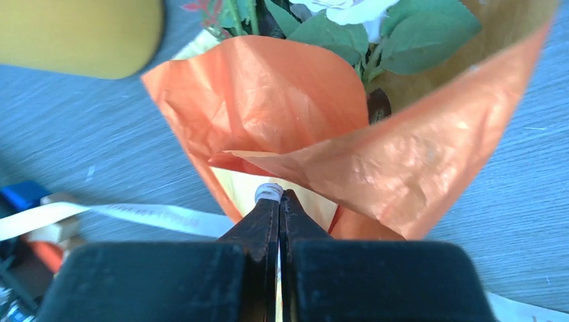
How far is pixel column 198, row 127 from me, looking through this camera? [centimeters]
Approximately 19 cm

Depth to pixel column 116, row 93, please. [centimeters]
Approximately 31 cm

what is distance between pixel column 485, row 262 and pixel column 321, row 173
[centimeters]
Approximately 18 cm

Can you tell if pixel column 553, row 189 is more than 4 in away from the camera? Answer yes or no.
Yes

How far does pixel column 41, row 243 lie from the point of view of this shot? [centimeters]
Approximately 38 cm

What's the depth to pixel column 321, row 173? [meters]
Approximately 0.14 m

